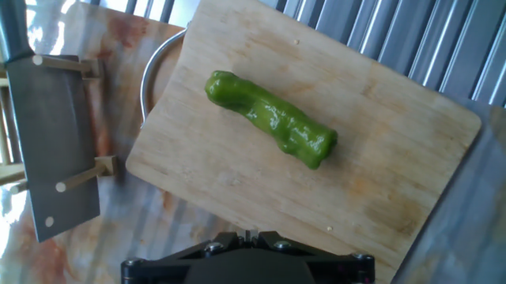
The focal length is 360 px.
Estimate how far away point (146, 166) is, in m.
0.407
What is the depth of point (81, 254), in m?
0.437
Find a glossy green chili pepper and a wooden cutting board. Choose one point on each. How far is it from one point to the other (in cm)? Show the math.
Glossy green chili pepper: pixel (306, 139), depth ≈ 35.2 cm
Wooden cutting board: pixel (352, 206), depth ≈ 40.8 cm
Gap in the image plane ≈ 9.7 cm
Depth gap = 40.8 - 35.2 = 5.6 cm
Distance = sqrt(gap in the image plane^2 + depth gap^2) = sqrt(9.7^2 + 5.6^2) = 11.2 cm
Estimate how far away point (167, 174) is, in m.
0.408
